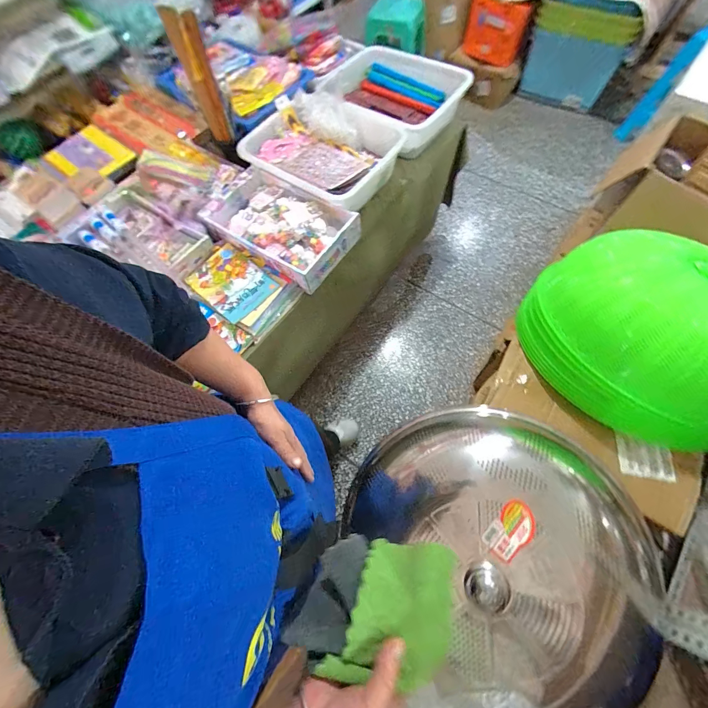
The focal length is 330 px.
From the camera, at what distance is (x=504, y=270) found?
5.212ft

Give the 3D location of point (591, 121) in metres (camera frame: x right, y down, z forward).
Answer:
(1.479, -1.451, 2.082)

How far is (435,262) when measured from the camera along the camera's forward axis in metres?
1.63

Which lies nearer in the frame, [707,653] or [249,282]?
[707,653]

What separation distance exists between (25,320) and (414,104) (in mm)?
1564

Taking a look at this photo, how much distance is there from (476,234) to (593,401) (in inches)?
47.51

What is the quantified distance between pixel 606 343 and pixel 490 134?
73.47 inches

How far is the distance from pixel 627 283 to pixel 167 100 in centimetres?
163.8

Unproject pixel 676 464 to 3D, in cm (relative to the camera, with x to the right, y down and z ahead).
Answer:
(66.1, 22.6, 68.5)

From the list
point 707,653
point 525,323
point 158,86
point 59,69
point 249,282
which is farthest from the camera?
point 59,69

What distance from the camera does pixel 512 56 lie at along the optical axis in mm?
1964

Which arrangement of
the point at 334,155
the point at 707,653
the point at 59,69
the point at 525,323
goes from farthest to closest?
the point at 59,69
the point at 334,155
the point at 525,323
the point at 707,653

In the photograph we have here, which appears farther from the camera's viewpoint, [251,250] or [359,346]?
[359,346]

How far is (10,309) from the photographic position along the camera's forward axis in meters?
0.16

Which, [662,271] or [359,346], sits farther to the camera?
[359,346]

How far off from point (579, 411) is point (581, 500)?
189mm

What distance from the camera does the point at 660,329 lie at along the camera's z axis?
0.61 metres

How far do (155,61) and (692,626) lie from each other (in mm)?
2262

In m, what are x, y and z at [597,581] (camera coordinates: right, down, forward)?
(0.470, 0.439, 0.643)

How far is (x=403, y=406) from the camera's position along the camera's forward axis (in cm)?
134.7

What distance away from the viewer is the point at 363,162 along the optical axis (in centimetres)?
104.4

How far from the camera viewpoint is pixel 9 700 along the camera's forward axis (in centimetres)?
12.3

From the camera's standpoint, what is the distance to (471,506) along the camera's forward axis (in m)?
0.60
